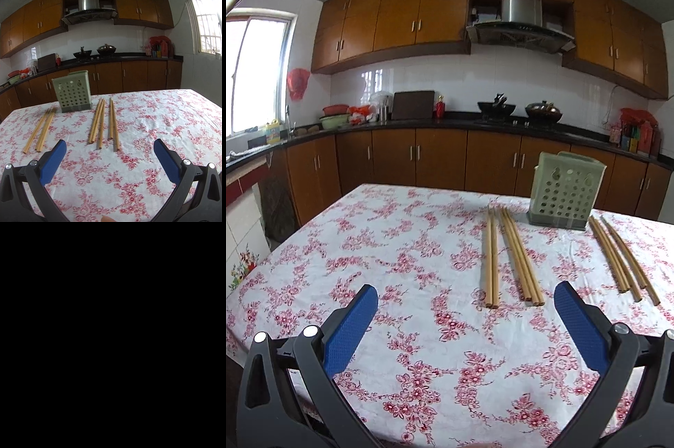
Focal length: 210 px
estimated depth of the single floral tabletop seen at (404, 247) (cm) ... 31
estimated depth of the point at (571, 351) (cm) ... 16
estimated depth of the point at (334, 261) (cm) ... 27
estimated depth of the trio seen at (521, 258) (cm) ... 29
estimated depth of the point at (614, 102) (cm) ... 139
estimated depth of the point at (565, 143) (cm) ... 125
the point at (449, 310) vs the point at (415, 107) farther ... point at (415, 107)
